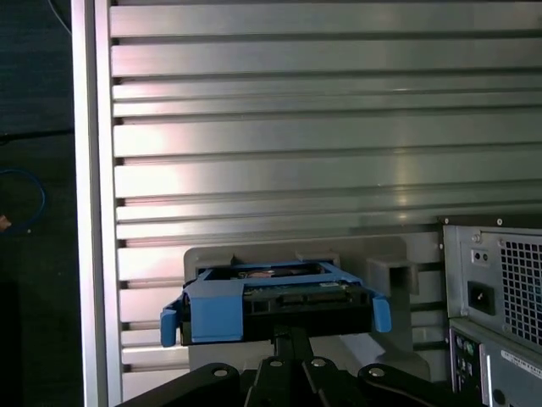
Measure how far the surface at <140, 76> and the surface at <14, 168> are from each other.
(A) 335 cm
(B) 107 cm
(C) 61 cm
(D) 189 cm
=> (B) 107 cm
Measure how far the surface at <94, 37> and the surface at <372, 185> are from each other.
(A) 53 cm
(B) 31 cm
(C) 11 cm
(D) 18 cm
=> (B) 31 cm
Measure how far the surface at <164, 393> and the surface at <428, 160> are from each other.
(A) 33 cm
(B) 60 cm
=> (A) 33 cm
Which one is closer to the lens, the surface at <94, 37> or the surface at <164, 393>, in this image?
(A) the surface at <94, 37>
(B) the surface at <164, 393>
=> (B) the surface at <164, 393>
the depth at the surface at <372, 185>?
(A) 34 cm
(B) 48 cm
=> (A) 34 cm
